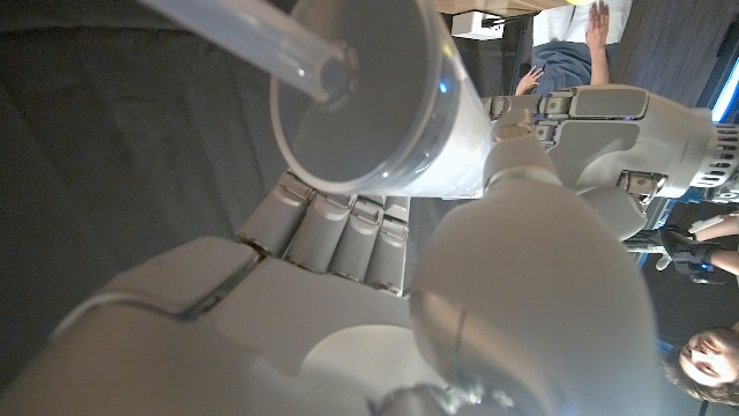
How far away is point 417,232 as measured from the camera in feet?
3.03

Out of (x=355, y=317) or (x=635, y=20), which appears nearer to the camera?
(x=355, y=317)

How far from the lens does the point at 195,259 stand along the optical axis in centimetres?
6.6

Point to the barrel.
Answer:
(360,106)

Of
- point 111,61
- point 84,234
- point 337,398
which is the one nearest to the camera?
point 337,398

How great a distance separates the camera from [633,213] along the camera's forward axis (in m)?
0.20

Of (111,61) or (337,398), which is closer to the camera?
(337,398)

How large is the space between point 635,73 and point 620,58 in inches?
4.28

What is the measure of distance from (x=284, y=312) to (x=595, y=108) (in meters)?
0.27

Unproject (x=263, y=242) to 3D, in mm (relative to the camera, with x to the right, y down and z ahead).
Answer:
(-40, 8, 93)

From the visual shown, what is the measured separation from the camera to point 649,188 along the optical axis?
195 millimetres

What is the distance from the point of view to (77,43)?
37.4cm

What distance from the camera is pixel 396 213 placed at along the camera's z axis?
0.13 meters

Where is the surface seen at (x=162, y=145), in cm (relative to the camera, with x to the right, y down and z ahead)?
(-38.5, -12.1, 46.6)

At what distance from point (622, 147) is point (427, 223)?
28.89 inches

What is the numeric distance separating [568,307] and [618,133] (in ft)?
0.77

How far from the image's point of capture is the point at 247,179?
0.56m

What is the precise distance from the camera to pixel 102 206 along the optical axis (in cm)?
45.4
